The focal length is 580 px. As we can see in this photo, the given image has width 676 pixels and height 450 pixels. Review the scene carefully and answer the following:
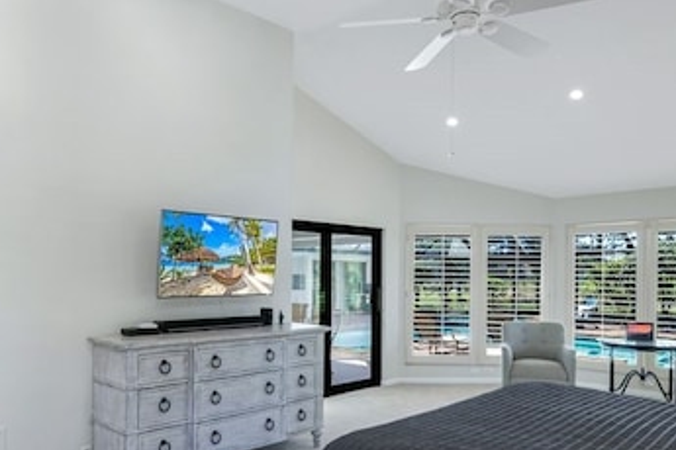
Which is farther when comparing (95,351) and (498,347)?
(498,347)

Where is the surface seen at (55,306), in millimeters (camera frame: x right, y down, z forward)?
(-1813, 535, 3720)

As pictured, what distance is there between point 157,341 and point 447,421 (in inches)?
75.9

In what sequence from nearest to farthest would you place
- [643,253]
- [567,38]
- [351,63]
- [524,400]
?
[524,400], [567,38], [351,63], [643,253]

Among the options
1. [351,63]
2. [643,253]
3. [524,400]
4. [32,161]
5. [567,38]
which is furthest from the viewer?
[643,253]

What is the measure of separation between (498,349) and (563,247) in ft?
4.98

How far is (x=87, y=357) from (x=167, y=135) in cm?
168

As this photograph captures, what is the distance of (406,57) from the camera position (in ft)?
16.8

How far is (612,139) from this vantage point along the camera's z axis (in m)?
5.68

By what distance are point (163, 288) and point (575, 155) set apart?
4382mm

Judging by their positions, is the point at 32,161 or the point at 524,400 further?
the point at 32,161

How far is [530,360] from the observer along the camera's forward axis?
587 centimetres

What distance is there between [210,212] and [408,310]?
356 cm

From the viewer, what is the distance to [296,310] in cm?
631

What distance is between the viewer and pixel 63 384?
3.72 m

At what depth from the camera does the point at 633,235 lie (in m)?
6.78

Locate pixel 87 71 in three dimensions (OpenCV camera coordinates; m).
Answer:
(-1.65, -0.99, 3.98)

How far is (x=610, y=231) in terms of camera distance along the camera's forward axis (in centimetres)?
696

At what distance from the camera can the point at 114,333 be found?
3.95 m

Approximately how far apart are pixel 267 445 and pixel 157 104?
2643mm

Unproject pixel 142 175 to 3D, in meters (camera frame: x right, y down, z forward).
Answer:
(-1.39, -0.34, 4.22)

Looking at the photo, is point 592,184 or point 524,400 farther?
point 592,184

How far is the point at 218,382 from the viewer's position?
3.88 metres
